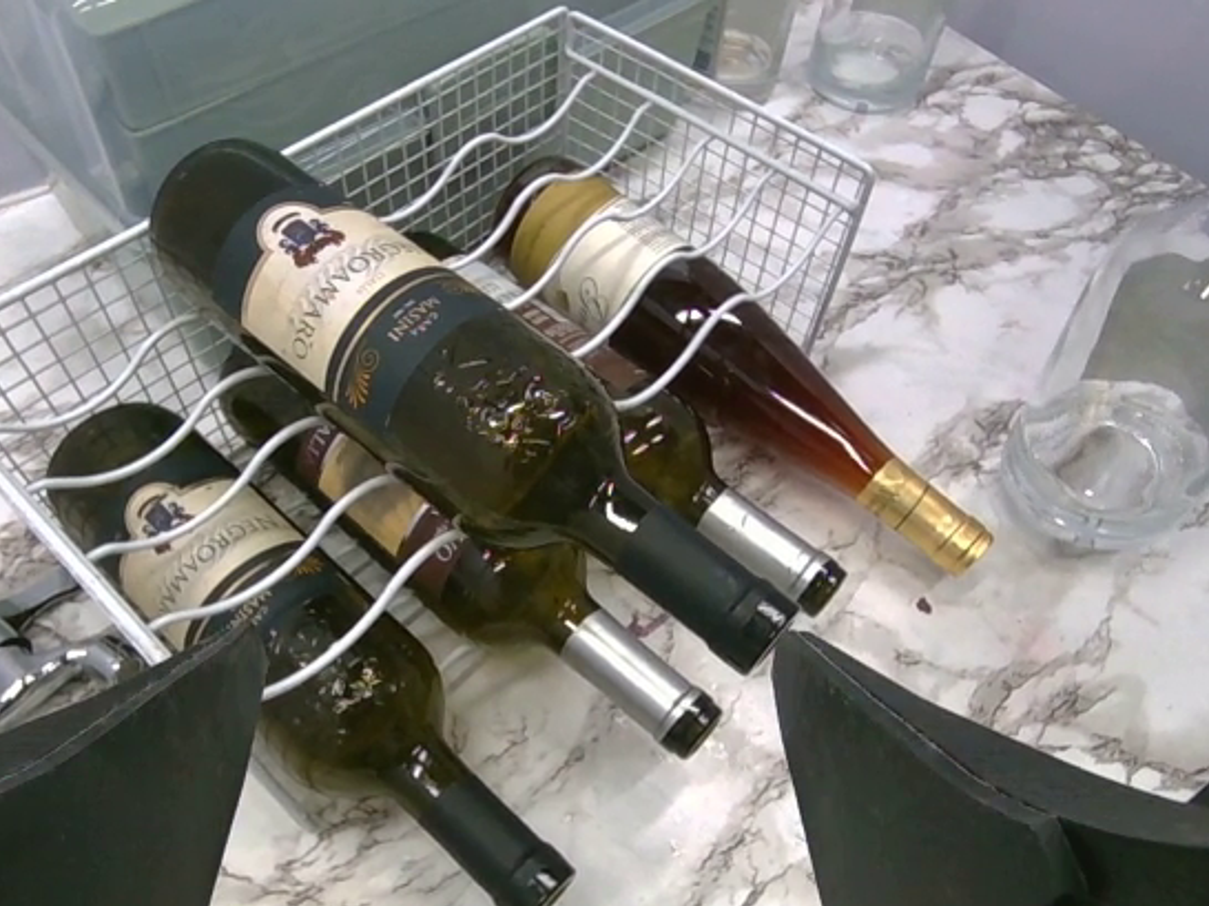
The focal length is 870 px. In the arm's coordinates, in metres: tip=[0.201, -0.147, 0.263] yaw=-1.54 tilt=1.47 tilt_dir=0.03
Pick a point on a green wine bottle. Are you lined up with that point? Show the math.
Green wine bottle: pixel (501, 430)
Spot straight below the gripper: (525, 901)
Error right in the image ≈ -0.009 m
Error up in the image ≈ 0.124 m
Image right, in the arm's axes = (cos(yaw), sin(yaw)) = (cos(-1.54), sin(-1.54)) = (0.031, -1.000)
Image up, in the arm's axes = (-sin(yaw), cos(yaw)) = (1.000, 0.031)
Move = error right × image right + error up × image up = -0.009 × (0.031, -1.000) + 0.124 × (1.000, 0.031) = (0.124, 0.013) m
New position = tip + move = (0.201, -0.147) + (0.124, 0.013) = (0.325, -0.134) m
Length of the move = √(0.124² + 0.013²) = 0.125 m
Lined up (within 0.02 m)? 0.125 ≥ 0.02, so no
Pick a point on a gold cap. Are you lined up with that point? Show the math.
Gold cap: pixel (895, 497)
Spot straight below the gripper: (525, 901)
Error right in the image ≈ 0.180 m
Error up in the image ≈ 0.193 m
Image right, in the arm's axes = (cos(yaw), sin(yaw)) = (cos(-1.54), sin(-1.54)) = (0.031, -1.000)
Image up, in the arm's axes = (-sin(yaw), cos(yaw)) = (1.000, 0.031)
Move = error right × image right + error up × image up = 0.180 × (0.031, -1.000) + 0.193 × (1.000, 0.031) = (0.199, -0.174) m
New position = tip + move = (0.201, -0.147) + (0.199, -0.174) = (0.400, -0.321) m
Length of the move = √(0.199² + (-0.174)²) = 0.264 m
Lined up (within 0.02 m)? 0.264 ≥ 0.02, so no
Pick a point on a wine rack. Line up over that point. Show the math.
Wine rack: pixel (605, 89)
Spot straight below the gripper: (525, 901)
Error right in the image ≈ 0.036 m
Error up in the image ≈ 0.416 m
Image right, in the arm's axes = (cos(yaw), sin(yaw)) = (cos(-1.54), sin(-1.54)) = (0.031, -1.000)
Image up, in the arm's axes = (-sin(yaw), cos(yaw)) = (1.000, 0.031)
Move = error right × image right + error up × image up = 0.036 × (0.031, -1.000) + 0.416 × (1.000, 0.031) = (0.417, -0.023) m
New position = tip + move = (0.201, -0.147) + (0.417, -0.023) = (0.618, -0.170) m
Length of the move = √(0.417² + (-0.023)²) = 0.418 m
Lined up already (within 0.02 m)? 0.418 ≥ 0.02, so no
